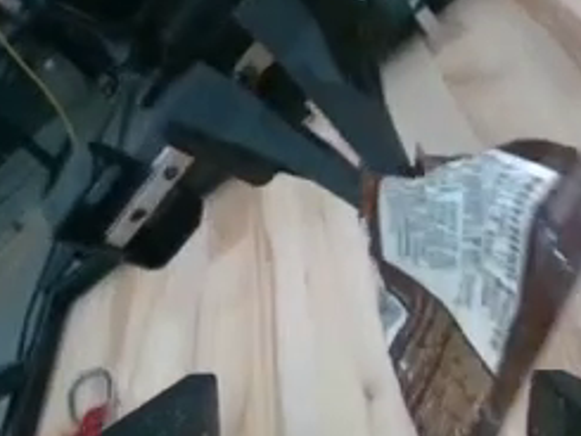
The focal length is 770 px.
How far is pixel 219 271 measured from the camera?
1.856ft

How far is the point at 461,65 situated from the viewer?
0.523 metres

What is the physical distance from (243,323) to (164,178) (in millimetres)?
230

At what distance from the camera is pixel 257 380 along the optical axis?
0.441 m

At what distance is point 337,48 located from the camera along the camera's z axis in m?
0.246

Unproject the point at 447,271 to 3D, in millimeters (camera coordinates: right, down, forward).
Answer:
(32, 11, 153)

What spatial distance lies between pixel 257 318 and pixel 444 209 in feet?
1.113

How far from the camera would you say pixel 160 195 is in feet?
0.926

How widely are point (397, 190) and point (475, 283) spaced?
0.045m

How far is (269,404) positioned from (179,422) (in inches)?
13.38

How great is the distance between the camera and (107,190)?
28.2 cm

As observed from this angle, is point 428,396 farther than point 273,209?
No

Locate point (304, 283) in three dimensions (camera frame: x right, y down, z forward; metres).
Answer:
(0.009, 0.041, 0.474)

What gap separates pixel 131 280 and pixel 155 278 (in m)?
0.046

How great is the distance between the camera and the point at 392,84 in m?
0.576

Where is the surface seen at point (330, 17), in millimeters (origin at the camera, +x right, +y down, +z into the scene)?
(13, -62, 246)

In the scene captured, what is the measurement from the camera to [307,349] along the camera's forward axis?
42.7 cm

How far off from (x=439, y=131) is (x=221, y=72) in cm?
24.8

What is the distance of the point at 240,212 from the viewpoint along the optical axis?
61.0 cm
